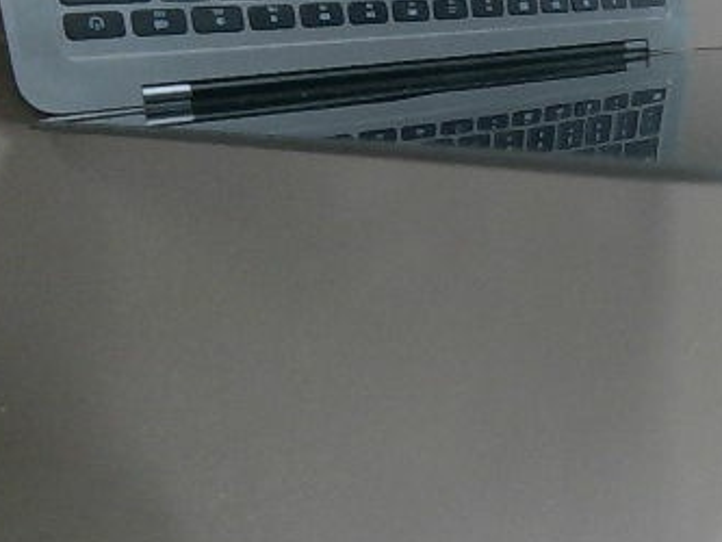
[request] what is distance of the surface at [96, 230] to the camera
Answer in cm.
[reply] Roughly 28.2 cm.
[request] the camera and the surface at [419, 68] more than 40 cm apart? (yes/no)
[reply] No.
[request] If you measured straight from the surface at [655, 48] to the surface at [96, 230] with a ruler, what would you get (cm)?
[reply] Roughly 26.3 cm.
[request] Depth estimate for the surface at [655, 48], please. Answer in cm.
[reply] Roughly 43.0 cm.
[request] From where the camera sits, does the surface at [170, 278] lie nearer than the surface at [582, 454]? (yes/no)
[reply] Yes.
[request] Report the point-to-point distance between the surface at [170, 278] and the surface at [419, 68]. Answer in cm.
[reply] Roughly 11.6 cm.
